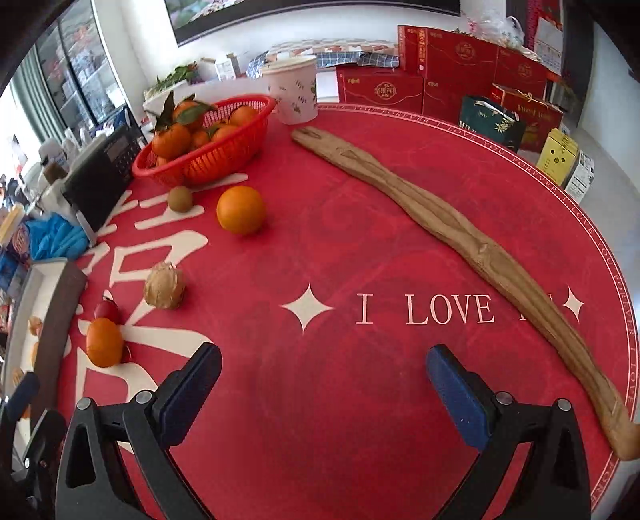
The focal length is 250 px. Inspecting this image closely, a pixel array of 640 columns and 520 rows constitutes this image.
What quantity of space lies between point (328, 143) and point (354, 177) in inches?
2.17

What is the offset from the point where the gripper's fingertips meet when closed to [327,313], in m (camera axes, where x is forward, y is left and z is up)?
(0.005, -0.001, 0.015)

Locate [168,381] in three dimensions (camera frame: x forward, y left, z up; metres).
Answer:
(0.075, 0.059, -0.041)

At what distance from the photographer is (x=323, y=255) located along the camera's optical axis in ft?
0.51

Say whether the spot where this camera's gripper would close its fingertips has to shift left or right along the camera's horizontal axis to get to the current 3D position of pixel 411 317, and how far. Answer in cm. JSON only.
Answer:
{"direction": "right", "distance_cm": 4.7}

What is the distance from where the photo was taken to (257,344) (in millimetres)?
129

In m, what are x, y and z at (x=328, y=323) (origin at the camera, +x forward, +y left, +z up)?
(0.131, -0.003, -0.027)

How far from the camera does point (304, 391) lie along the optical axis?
11.3 centimetres

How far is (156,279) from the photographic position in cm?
13.2

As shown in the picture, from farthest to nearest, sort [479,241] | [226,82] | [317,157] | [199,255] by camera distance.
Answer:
[226,82] → [317,157] → [199,255] → [479,241]

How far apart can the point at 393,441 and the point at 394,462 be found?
0.038 ft

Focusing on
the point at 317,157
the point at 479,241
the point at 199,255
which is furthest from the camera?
the point at 317,157

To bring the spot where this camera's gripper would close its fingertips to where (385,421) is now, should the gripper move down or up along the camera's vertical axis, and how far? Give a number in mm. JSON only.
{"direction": "down", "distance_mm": 34}

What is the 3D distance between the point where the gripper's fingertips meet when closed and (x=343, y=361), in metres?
0.02

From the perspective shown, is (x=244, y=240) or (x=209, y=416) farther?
(x=244, y=240)

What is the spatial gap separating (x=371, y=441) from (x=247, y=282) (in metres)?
0.12

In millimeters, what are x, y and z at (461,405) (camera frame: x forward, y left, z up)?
(71, -51, -48)

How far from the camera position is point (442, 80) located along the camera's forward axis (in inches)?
31.95

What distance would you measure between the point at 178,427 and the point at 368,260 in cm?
13.2

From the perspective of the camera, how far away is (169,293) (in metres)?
0.13

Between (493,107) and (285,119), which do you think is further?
(493,107)

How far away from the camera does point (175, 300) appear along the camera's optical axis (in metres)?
0.14

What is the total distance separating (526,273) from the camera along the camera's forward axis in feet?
0.39

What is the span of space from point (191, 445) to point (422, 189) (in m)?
0.23

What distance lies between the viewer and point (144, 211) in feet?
0.73

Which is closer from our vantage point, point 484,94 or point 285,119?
point 285,119

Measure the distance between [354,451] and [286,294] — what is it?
9.5 cm
